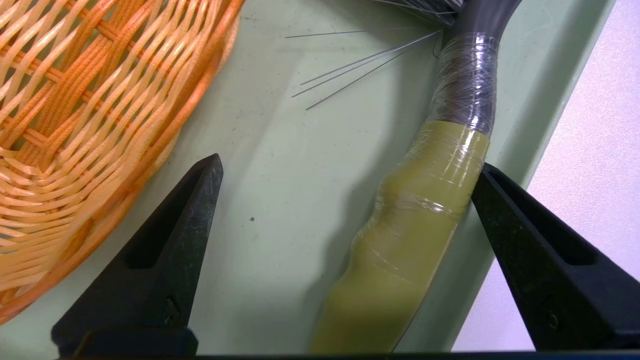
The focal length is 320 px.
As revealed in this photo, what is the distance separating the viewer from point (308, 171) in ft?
0.405

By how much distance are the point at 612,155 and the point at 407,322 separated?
109 millimetres

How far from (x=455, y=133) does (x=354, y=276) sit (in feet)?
0.175

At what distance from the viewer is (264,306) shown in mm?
123

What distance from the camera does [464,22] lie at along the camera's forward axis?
0.099 metres

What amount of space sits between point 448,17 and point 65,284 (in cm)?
16.9

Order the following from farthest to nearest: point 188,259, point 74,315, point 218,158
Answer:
point 218,158 → point 188,259 → point 74,315

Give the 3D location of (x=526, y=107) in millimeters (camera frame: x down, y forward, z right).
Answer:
(-29, 124, 81)

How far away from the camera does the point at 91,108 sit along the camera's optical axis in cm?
10.5

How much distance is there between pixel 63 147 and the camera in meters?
0.106

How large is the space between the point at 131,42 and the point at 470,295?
5.80 inches

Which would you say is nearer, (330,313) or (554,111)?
(330,313)

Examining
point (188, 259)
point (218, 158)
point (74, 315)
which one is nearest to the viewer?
point (74, 315)

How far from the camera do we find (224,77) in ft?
0.408

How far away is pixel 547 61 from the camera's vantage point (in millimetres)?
125

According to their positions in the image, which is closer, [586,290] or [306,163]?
[586,290]

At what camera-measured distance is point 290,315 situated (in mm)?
123

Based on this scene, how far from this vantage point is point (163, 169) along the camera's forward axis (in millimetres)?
123

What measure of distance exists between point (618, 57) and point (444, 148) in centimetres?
9.7

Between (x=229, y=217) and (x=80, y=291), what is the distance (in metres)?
0.063

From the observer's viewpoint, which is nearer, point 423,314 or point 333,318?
point 333,318

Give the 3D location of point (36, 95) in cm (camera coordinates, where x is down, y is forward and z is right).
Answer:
(-2.8, 10.3, -9.2)

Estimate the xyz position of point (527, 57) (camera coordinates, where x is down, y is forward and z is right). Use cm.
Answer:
(-4.9, 12.5, 8.2)
